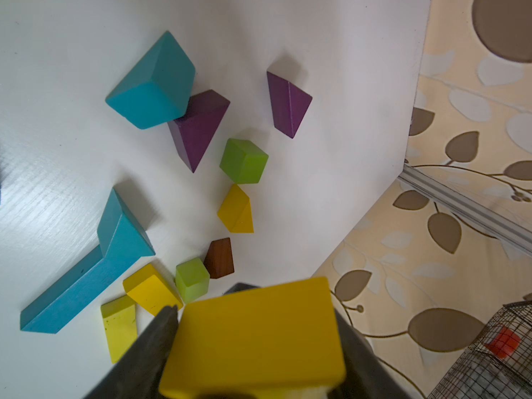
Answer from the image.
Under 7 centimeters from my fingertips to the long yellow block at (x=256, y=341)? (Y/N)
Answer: Y
